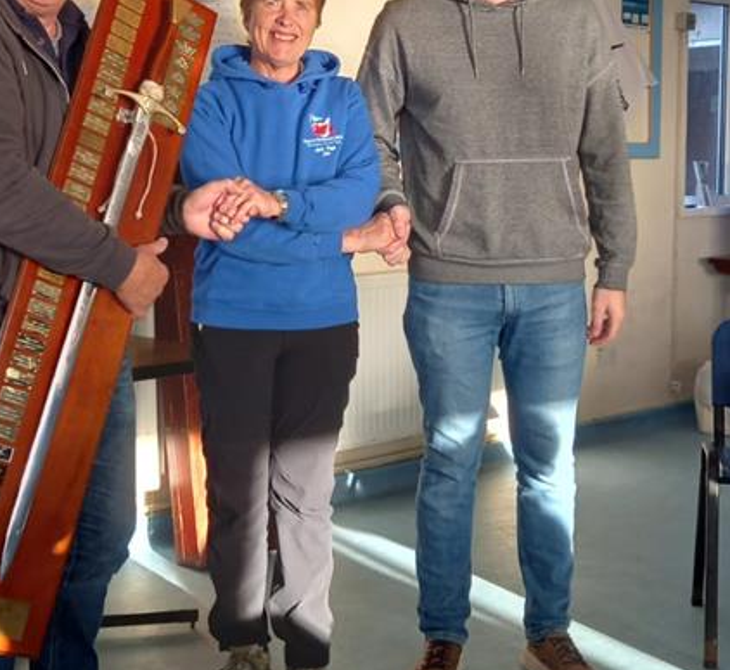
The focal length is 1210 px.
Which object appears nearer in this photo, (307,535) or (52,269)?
(52,269)

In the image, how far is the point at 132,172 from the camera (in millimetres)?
1915

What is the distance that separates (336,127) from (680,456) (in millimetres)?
2889

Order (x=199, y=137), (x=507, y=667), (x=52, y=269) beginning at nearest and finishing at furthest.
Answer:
(x=52, y=269) → (x=199, y=137) → (x=507, y=667)

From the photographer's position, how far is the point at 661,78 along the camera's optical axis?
502cm

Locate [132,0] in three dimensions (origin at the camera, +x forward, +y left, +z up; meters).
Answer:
(1.94, 0.38, 0.54)

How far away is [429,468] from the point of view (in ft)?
8.08

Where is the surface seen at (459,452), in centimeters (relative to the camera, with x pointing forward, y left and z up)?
(242, -19, -23)

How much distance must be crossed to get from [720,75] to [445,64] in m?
3.60

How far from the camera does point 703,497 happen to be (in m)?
2.88

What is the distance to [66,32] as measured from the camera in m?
1.93

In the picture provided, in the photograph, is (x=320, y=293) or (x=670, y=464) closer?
(x=320, y=293)

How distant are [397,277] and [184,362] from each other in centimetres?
144

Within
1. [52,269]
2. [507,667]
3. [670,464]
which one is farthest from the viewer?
[670,464]

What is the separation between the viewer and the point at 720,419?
2881mm

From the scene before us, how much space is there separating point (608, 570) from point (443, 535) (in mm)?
1018

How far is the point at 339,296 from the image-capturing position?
2243 millimetres

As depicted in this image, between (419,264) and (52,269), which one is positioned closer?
(52,269)

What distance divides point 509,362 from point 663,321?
2.91m

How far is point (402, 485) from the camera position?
425 cm

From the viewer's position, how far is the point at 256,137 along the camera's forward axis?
2183 millimetres

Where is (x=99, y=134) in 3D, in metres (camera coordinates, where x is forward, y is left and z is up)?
(1.87, 0.41, 0.31)

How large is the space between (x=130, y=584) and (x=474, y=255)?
4.89ft
